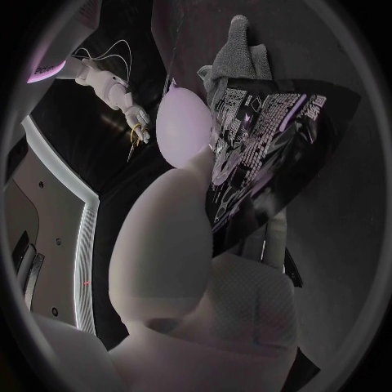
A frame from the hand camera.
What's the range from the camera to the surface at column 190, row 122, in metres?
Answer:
0.22 m or so.
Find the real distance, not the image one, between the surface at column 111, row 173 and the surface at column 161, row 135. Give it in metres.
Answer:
I get 1.60 m.
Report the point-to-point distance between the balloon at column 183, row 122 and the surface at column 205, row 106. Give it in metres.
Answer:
Around 0.07 m, point to point.
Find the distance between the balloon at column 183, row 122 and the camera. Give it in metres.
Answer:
0.22 m, roughly.
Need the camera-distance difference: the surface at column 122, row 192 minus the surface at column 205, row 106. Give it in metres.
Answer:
The surface at column 122, row 192 sits 0.97 m further back.
